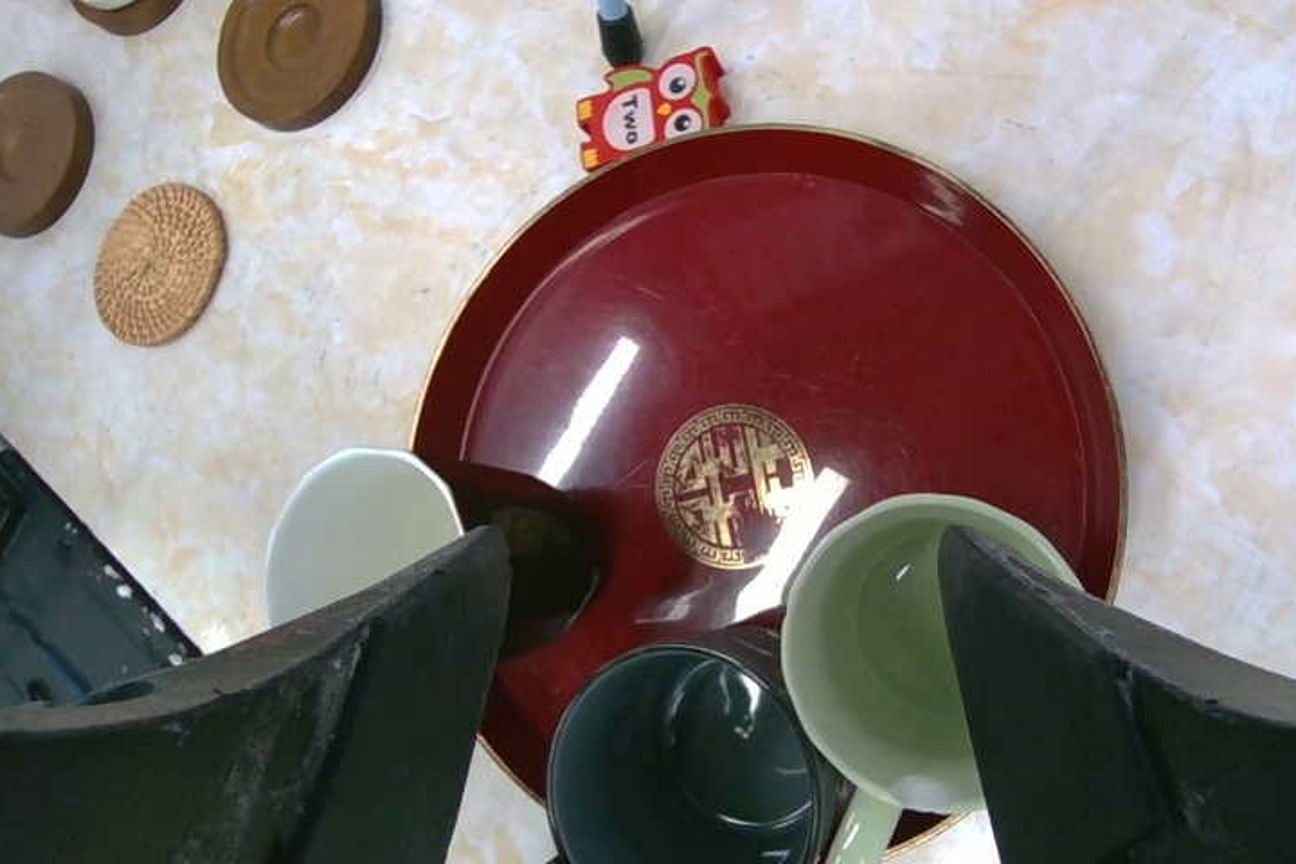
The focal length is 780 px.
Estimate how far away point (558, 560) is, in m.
0.300
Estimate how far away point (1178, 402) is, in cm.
29.1
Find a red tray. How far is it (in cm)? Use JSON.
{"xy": [791, 270], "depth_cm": 33.9}
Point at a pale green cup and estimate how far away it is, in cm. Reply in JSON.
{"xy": [899, 630], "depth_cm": 30.2}
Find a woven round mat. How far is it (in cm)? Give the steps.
Pixel: (157, 263)
Edges: (121, 341), (197, 188)
Apparent span = sqrt((197 - 121)^2 + (341 - 188)^2) = 171 px
Real span: about 10.2 cm
Distance = focal length * real span / apparent span = 780 * 10.2 / 171 = 46.5 cm
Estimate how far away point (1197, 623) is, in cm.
28.0
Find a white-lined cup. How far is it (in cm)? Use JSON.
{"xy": [350, 522], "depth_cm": 25.4}
